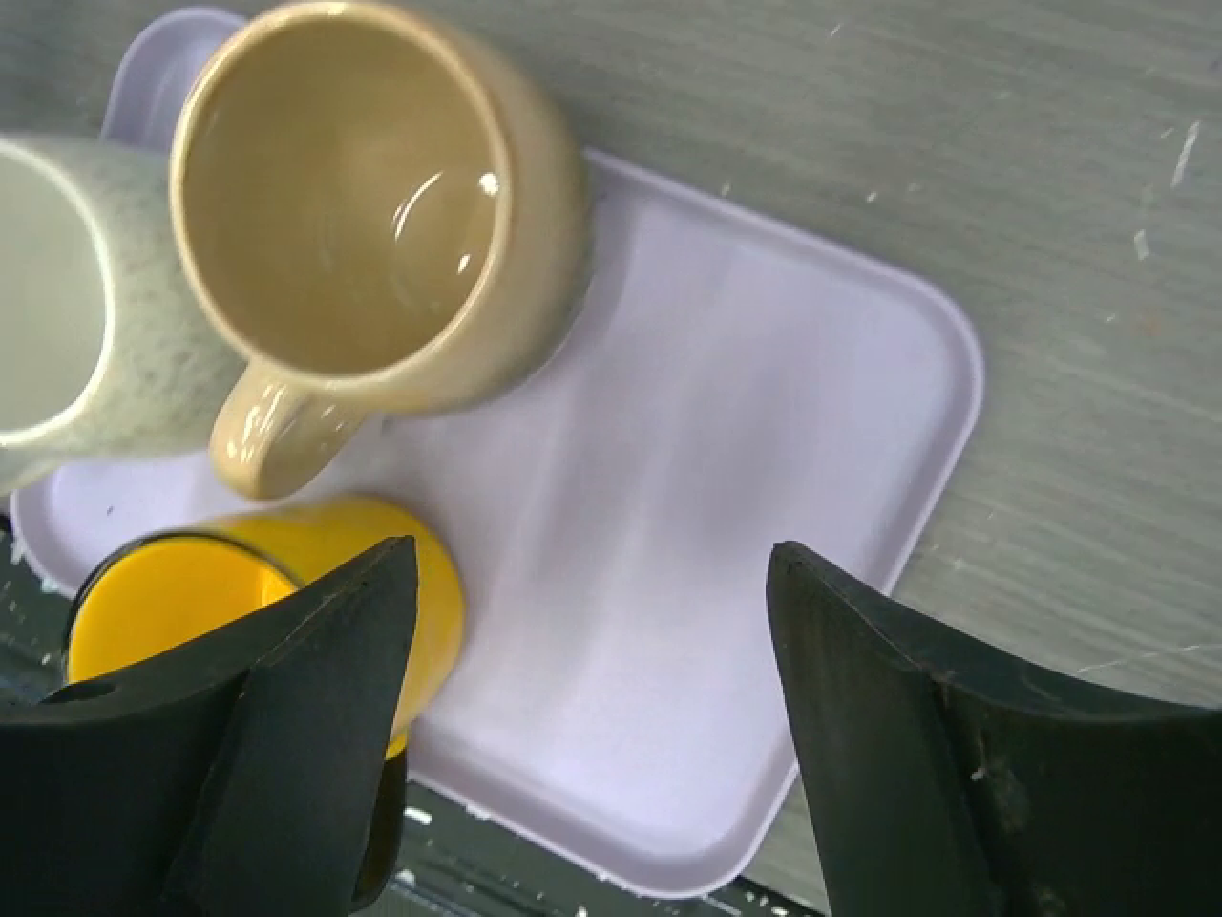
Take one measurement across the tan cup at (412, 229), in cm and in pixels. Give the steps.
Real size ≈ 9.8 cm
Edges: (186, 267), (587, 201)
Size in the image = √((587 − 186)² + (267 − 201)²) = 406 px
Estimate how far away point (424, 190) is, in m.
0.23
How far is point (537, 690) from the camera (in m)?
0.27
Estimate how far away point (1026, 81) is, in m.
0.22
